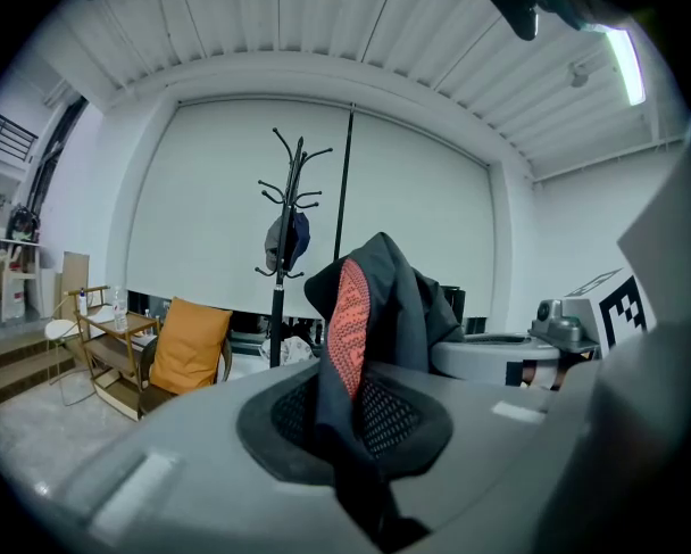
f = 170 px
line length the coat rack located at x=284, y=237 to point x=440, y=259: 1.26 m.
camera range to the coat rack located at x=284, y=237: 0.71 m.
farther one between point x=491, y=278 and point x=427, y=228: Point x=491, y=278.
